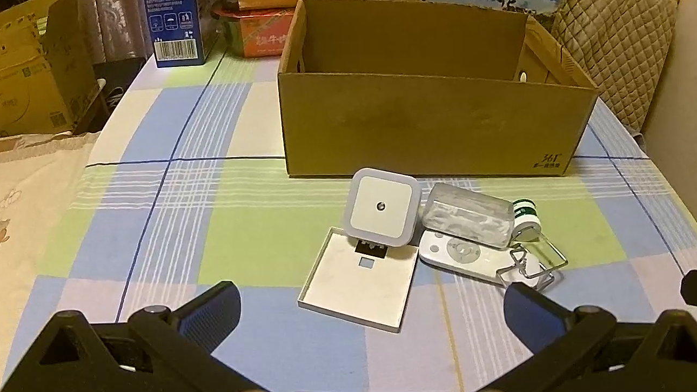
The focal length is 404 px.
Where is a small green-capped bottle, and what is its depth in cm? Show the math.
Position in the image: (525, 215)
Edge pixels: (527, 198), (527, 241)
Apparent span = 241 - 198 = 43 px
Physical span: about 4.3 cm
Depth = focal length * physical span / apparent span = 404 * 4.3 / 43 = 40.4 cm
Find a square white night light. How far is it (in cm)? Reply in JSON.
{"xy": [381, 210], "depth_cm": 36.1}
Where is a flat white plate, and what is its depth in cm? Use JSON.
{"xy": [361, 280], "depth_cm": 34.9}
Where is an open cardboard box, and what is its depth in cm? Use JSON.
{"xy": [432, 126], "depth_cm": 39.9}
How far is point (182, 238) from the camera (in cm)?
36.6
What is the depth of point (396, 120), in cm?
39.0
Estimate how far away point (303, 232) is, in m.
0.386
